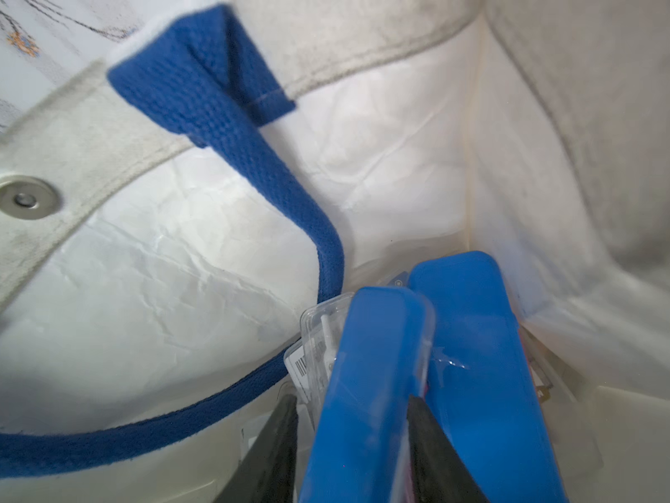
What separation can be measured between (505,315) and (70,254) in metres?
0.190

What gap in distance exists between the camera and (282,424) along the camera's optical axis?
0.081m

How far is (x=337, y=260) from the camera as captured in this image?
16.0 centimetres

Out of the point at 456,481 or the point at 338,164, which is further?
the point at 338,164

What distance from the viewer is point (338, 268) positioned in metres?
0.170

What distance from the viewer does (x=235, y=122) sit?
0.081 meters

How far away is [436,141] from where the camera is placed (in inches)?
3.72

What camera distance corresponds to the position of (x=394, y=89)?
0.256 ft

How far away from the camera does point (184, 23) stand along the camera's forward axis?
6.8cm

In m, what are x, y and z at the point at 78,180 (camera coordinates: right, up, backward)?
(-0.088, 0.023, -0.102)

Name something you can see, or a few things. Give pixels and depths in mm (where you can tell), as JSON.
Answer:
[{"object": "blue case", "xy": [368, 392]}, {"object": "clear barcode-labelled box", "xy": [312, 348]}, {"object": "blue handle", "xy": [246, 144], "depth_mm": 87}]

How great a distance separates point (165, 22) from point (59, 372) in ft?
0.412

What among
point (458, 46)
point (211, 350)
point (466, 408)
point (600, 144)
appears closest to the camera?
point (600, 144)

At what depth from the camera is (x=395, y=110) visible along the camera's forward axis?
0.084 m

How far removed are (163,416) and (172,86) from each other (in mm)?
153

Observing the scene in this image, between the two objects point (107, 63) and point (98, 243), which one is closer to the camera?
point (107, 63)

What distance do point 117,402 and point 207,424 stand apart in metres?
0.054

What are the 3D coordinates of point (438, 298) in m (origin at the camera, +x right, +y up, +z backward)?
(0.056, -0.024, -0.147)
